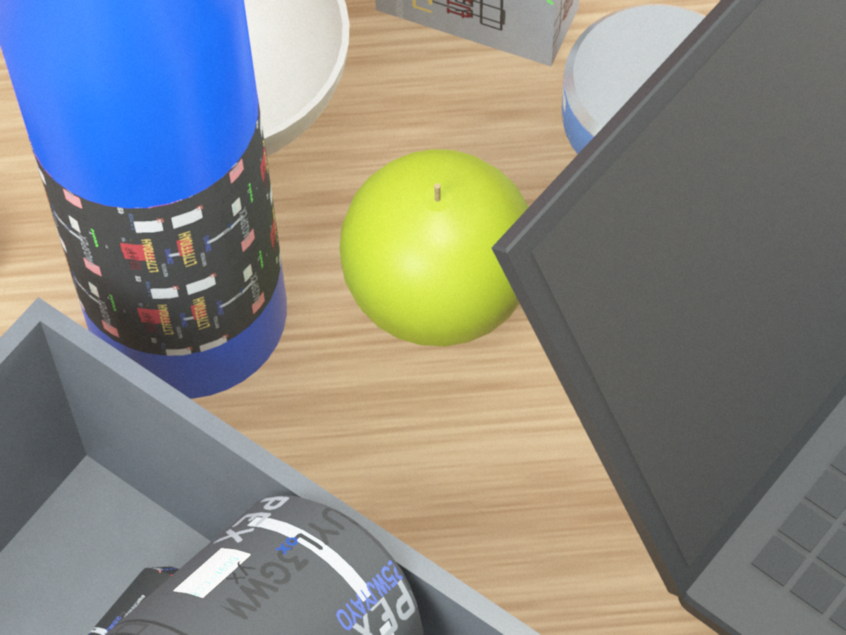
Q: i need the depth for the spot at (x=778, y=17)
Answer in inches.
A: 32.8
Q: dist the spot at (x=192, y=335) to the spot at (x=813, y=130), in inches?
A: 10.4
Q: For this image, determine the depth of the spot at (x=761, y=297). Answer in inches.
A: 34.3
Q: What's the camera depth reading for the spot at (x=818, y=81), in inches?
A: 33.9
